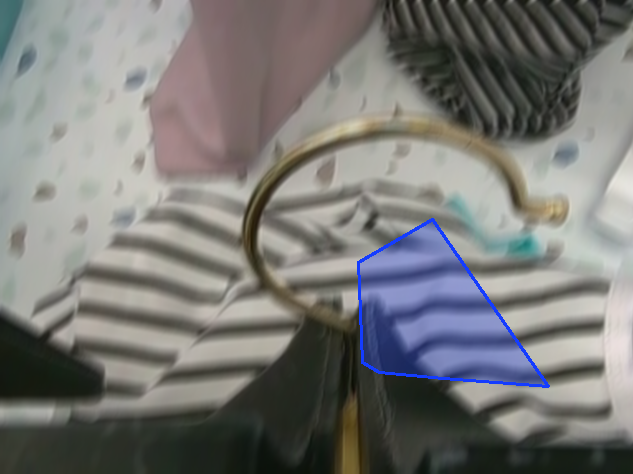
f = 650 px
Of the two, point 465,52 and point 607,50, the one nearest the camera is point 465,52.
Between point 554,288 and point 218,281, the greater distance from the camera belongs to point 218,281.
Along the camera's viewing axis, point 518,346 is 25.7 centimeters out.
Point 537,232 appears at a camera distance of 37.9 centimeters.
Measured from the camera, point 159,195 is 42.8 centimeters away.
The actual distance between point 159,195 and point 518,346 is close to 26.0 centimeters.
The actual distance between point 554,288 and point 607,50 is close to 22.3 centimeters.
